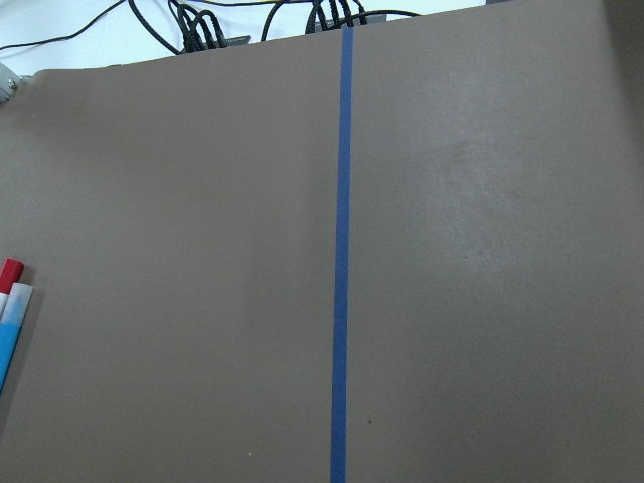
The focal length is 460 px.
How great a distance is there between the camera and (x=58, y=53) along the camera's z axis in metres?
0.695

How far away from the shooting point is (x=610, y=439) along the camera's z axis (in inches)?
10.69

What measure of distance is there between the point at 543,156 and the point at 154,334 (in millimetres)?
329

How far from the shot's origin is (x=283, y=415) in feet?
1.049

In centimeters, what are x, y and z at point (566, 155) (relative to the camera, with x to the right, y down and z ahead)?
(18.1, -6.3, 34.4)

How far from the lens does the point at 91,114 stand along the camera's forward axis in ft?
1.566

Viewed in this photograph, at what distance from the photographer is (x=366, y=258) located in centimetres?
34.9

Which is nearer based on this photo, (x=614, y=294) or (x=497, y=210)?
(x=614, y=294)

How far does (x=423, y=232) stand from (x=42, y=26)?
2.382 ft

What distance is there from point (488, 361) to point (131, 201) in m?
0.327

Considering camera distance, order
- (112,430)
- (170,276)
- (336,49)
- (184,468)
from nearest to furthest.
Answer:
1. (184,468)
2. (112,430)
3. (170,276)
4. (336,49)

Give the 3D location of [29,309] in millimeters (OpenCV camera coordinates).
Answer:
(-255, 61, 403)

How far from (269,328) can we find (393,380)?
9.8cm

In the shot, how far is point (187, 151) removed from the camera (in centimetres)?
42.9

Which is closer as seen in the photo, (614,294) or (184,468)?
(614,294)

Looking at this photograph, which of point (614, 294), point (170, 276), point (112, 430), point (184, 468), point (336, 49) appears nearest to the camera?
point (614, 294)

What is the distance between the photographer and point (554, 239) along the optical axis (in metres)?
0.322

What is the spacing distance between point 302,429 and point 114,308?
188 mm

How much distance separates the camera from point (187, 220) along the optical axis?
1.311ft

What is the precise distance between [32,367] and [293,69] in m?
0.344

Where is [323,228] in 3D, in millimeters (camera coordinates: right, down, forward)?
(1, -9, 367)

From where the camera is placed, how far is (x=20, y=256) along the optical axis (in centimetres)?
42.8

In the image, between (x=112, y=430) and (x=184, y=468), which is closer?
(x=184, y=468)
